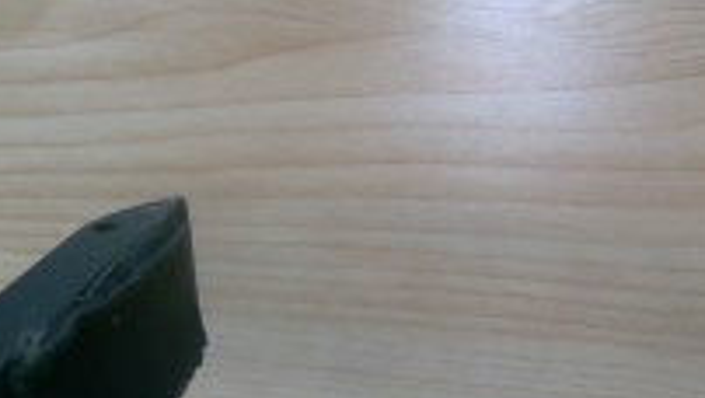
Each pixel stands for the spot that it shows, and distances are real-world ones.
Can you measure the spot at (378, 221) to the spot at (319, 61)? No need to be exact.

Roughly 0.05 m.

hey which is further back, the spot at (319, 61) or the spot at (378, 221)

The spot at (319, 61).

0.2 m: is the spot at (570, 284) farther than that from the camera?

No.

